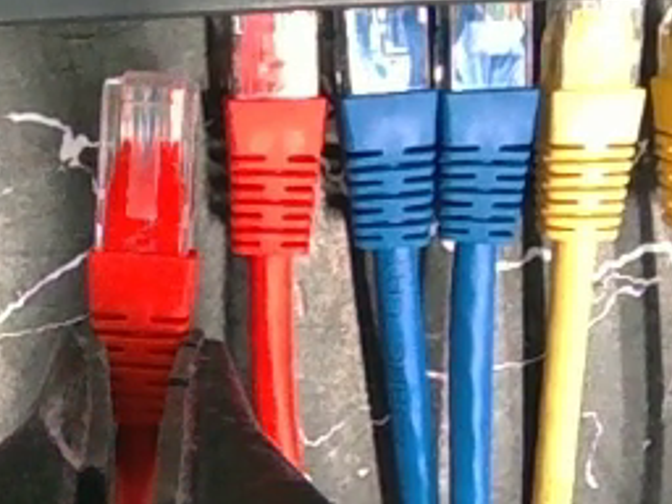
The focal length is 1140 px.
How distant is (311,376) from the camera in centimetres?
17.8

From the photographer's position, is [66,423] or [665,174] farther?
[665,174]

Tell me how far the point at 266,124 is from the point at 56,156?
0.111 ft

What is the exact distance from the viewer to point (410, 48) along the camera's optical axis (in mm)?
154

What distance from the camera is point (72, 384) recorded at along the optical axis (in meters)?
0.119

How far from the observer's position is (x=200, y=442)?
10.2cm

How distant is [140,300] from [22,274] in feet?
0.124

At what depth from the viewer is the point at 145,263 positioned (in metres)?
0.137

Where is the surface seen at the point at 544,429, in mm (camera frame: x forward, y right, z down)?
(180, 31, 27)

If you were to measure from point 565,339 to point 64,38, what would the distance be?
86 mm

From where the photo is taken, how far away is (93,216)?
0.548 ft

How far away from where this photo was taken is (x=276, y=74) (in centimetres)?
15.1

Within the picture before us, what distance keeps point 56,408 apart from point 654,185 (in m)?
0.106

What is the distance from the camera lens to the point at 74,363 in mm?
130

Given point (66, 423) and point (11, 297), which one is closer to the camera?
point (66, 423)

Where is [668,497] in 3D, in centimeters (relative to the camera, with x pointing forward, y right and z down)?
(19.3, 5.3, 4.0)

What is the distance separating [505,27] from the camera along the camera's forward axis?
0.506 feet

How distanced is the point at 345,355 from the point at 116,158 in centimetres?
5.7

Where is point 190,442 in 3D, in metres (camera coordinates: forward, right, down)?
(0.102, -0.013, 0.017)

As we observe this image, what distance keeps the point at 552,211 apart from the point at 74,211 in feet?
0.228
